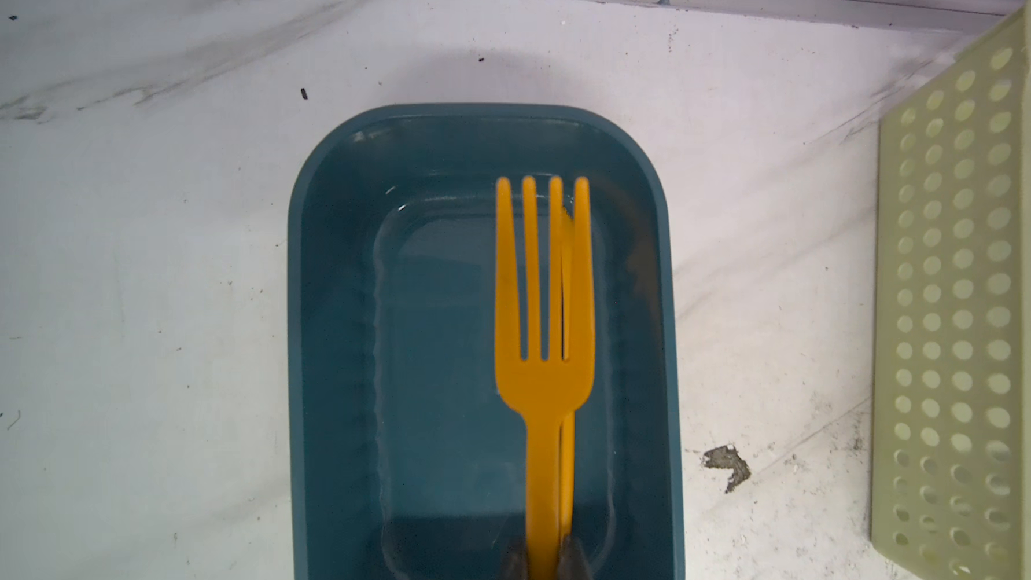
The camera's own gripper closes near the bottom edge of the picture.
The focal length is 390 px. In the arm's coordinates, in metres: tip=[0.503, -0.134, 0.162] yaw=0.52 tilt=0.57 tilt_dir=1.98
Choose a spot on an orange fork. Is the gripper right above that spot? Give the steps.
Orange fork: pixel (541, 387)
Going straight down, the gripper lands at: (524, 455)
Gap right in the image ~ 0.000 m
Gap up in the image ~ 0.039 m
Image right, in the arm's axes = (cos(yaw), sin(yaw)) = (cos(0.52), sin(0.52)) = (0.868, 0.497)
Image up, in the arm's axes = (-sin(yaw), cos(yaw)) = (-0.497, 0.868)
Move = gap right * image right + gap up * image up = 0.000 * (0.868, 0.497) + 0.039 * (-0.497, 0.868) = (-0.019, 0.034) m
New position = tip + move = (0.503, -0.134) + (-0.019, 0.034) = (0.484, -0.100) m
Length of the move = sqrt((-0.019)**2 + 0.034**2) = 0.039 m
Lined up (within 0.02 m)? 0.039 >= 0.02, so no
